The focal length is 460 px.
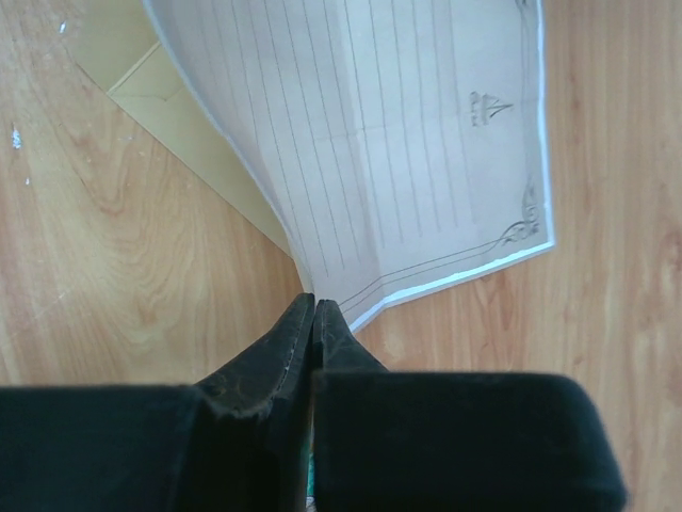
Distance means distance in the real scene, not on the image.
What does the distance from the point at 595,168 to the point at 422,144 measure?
0.14 meters

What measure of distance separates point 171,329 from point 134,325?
15 millimetres

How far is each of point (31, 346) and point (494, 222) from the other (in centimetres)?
24.3

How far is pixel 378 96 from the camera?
232 mm

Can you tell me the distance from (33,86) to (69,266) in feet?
0.23

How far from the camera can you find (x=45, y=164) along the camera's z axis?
17.6 cm

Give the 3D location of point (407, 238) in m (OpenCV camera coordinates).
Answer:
(0.036, -0.010, 0.251)

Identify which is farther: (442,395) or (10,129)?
(10,129)

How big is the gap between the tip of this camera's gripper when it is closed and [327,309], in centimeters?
1.9

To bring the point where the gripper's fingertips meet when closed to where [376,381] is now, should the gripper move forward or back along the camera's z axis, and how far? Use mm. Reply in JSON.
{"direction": "back", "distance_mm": 115}

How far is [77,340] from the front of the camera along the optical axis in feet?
0.62

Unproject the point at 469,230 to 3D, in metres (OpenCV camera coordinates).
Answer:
(0.075, -0.015, 0.267)

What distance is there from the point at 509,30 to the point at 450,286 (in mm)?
149

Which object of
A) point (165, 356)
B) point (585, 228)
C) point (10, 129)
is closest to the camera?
point (10, 129)

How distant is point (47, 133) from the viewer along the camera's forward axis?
17.5 centimetres

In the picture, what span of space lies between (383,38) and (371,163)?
62 mm

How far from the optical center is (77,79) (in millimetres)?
177

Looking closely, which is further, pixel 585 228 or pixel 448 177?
pixel 585 228

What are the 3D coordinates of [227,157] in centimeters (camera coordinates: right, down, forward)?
(-5.1, -4.4, 20.5)

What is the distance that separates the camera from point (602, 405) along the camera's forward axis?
1.133 ft

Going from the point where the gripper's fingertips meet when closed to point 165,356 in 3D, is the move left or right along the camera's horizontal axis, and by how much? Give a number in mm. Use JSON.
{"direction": "left", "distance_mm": 71}

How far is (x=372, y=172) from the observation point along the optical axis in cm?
23.7

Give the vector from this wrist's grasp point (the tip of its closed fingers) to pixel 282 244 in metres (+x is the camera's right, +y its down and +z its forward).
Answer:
(-0.020, -0.023, 0.073)

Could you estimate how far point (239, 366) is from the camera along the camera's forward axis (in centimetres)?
9.0

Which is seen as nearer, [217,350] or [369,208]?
[217,350]

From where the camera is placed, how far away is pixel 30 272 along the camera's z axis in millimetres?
179

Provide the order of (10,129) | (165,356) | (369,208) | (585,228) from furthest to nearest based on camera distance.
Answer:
1. (585,228)
2. (369,208)
3. (165,356)
4. (10,129)
